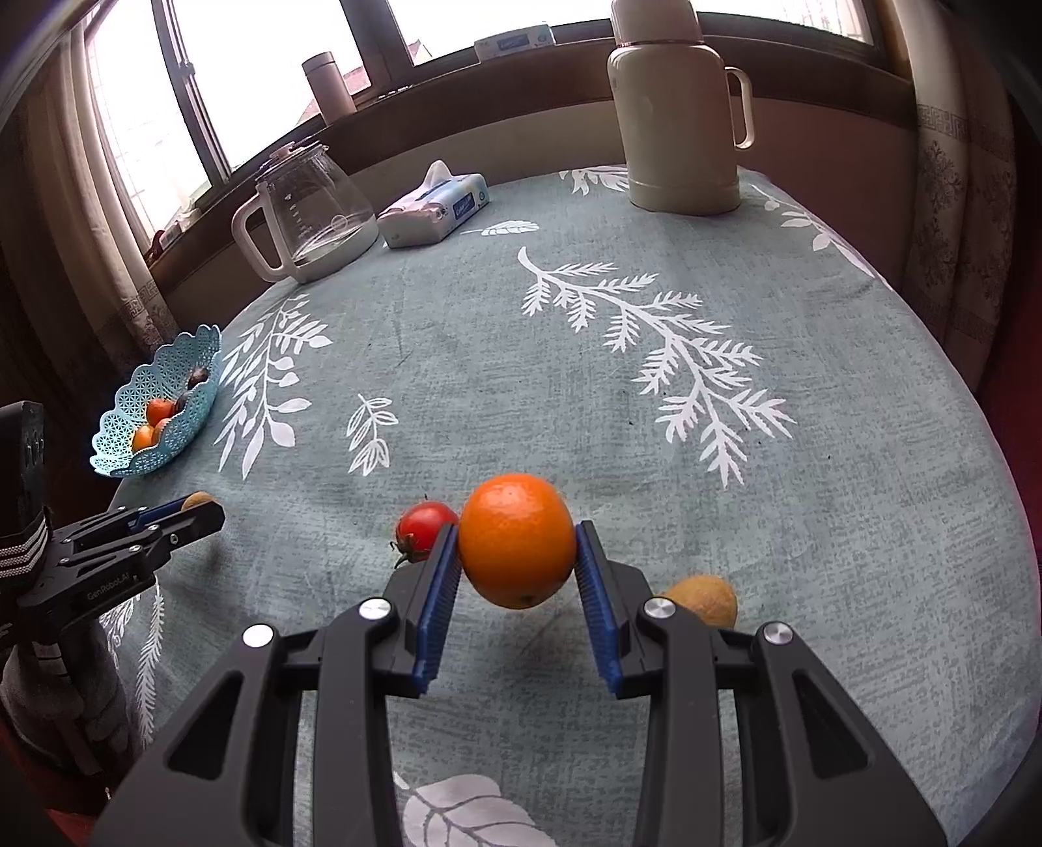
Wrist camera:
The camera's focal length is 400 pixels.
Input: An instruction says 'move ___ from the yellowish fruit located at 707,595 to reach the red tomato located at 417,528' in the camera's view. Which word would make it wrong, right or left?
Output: right
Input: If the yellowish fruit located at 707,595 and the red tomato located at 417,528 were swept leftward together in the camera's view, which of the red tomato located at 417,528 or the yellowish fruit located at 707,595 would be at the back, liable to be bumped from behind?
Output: the yellowish fruit
